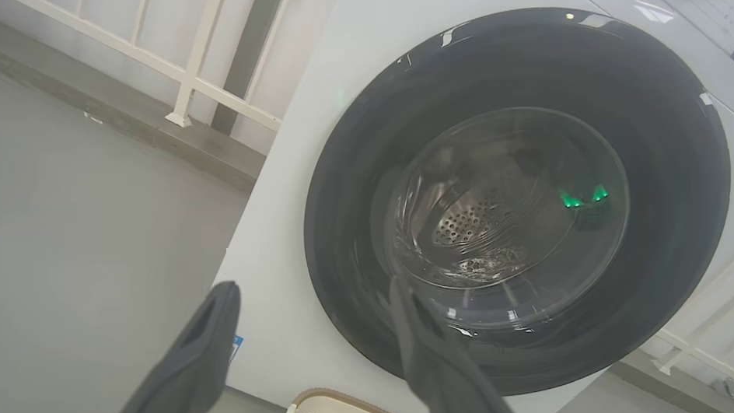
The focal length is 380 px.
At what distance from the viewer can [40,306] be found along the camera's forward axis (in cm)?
53.9

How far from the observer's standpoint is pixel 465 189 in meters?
0.501

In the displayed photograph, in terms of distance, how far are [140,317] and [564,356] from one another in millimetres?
657

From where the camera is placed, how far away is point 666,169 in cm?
43.5

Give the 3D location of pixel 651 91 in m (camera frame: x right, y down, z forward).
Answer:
(0.273, -0.111, 0.397)

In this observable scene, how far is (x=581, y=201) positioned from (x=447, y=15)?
0.282 meters

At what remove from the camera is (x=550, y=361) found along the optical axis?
1.719 feet

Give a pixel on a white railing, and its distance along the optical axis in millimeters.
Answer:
(139, 51), 1081 millimeters

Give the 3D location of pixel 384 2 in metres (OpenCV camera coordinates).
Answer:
(0.015, -0.193, 0.372)

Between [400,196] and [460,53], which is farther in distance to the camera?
[400,196]

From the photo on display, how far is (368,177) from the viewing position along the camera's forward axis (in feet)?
1.408

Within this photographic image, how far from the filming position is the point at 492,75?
38.9 centimetres

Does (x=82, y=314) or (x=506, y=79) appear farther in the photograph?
(x=82, y=314)

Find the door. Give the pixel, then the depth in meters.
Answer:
(512, 197), 0.510 meters

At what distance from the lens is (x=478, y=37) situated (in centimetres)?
36.6

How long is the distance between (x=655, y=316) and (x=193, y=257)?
0.801 meters

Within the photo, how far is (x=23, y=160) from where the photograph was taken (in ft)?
2.557

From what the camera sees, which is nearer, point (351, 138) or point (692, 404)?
point (351, 138)

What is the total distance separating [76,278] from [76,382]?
0.212 m
